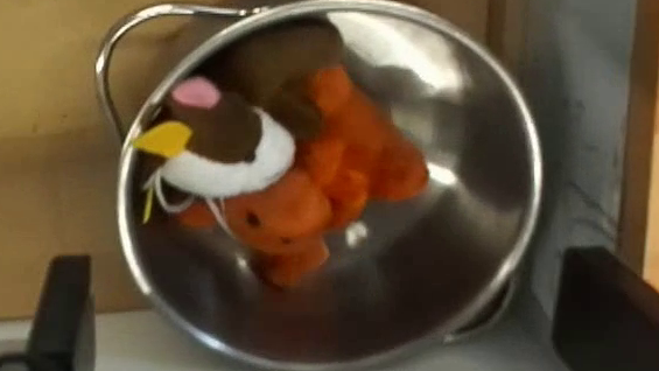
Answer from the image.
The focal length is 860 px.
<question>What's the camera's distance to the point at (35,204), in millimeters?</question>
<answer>286 mm, roughly.</answer>
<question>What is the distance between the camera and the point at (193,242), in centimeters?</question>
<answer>Roughly 26.6 cm.</answer>
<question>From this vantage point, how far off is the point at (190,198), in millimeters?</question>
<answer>Roughly 256 mm from the viewpoint.</answer>
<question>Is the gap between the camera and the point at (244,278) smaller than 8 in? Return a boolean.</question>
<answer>false</answer>
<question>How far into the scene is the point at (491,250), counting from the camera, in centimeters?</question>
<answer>26.3 cm or so.</answer>
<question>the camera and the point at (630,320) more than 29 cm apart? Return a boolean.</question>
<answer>false</answer>
